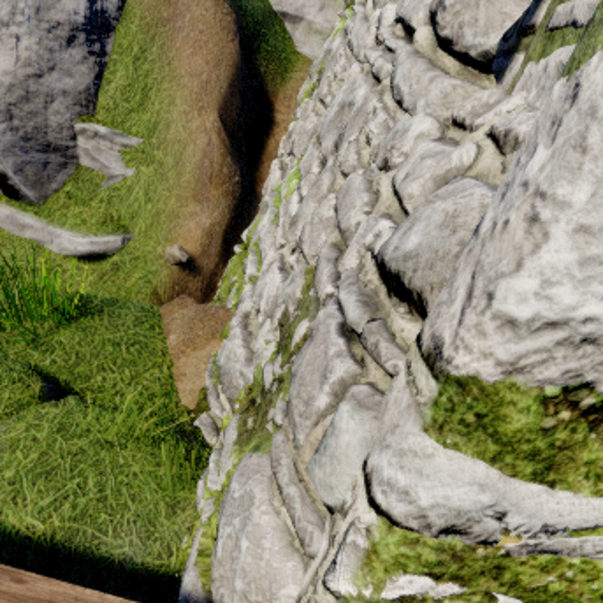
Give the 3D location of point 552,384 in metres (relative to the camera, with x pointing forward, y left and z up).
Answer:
(1.24, -0.56, -0.19)

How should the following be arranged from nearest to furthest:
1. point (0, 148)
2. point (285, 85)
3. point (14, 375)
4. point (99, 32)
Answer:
1. point (14, 375)
2. point (0, 148)
3. point (99, 32)
4. point (285, 85)

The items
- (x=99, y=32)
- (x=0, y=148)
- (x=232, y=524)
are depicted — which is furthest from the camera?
(x=99, y=32)

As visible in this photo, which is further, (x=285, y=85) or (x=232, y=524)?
(x=285, y=85)

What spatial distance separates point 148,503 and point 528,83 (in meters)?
2.81

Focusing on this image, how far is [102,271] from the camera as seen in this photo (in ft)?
19.1

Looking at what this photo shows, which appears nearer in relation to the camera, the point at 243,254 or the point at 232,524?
the point at 232,524

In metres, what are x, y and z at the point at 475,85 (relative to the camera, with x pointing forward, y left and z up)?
(2.72, -0.79, 0.95)

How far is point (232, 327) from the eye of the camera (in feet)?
14.0

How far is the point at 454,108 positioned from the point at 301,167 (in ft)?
7.57

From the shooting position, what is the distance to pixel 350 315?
1974mm

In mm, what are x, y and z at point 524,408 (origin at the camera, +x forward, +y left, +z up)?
(1271, -516, -252)

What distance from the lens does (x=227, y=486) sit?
2.85 metres

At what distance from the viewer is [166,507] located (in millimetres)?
3171

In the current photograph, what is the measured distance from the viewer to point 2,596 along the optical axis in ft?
5.77

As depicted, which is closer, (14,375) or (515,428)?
(515,428)

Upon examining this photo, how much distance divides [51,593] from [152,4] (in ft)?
19.1

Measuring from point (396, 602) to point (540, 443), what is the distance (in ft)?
2.14

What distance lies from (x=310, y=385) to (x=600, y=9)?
4.65 ft

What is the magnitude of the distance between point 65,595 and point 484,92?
2.68m

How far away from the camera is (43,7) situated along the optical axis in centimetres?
551

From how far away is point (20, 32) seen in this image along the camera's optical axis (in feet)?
17.7

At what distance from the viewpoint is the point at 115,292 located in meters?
5.57
